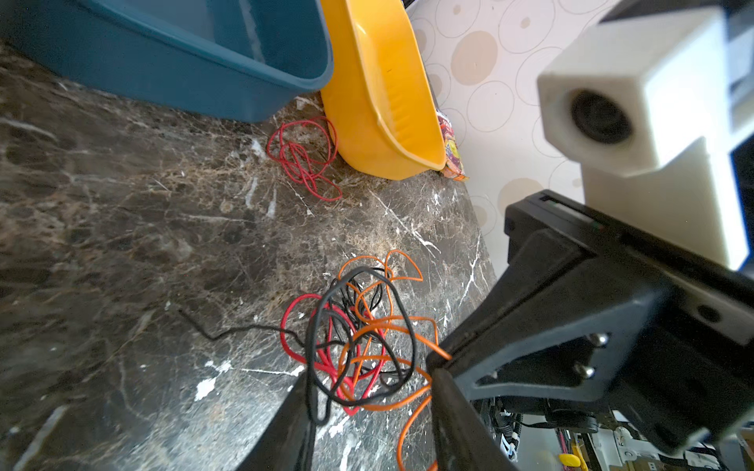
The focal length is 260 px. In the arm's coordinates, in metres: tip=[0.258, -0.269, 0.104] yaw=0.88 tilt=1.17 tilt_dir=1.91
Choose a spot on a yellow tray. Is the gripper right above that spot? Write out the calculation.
Yellow tray: at (383, 149)
Going straight down, the gripper lands at: (237, 383)
Error right in the picture ~ 0.070 m
Error up in the picture ~ 0.176 m
Picture right, in the arm's axes = (cos(yaw), sin(yaw)) = (cos(0.88), sin(0.88)) = (0.637, 0.771)
Picture up, in the arm's axes = (-sin(yaw), cos(yaw)) = (-0.771, 0.637)
Move = error right * picture right + error up * picture up = 0.070 * (0.637, 0.771) + 0.176 * (-0.771, 0.637) = (-0.091, 0.166) m
New position = tip + move = (0.258, -0.269) + (-0.091, 0.166) = (0.167, -0.103) m
Distance to move = sqrt((-0.091)**2 + 0.166**2) = 0.189 m
Lined up (within 0.02 m)? 0.189 >= 0.02, so no
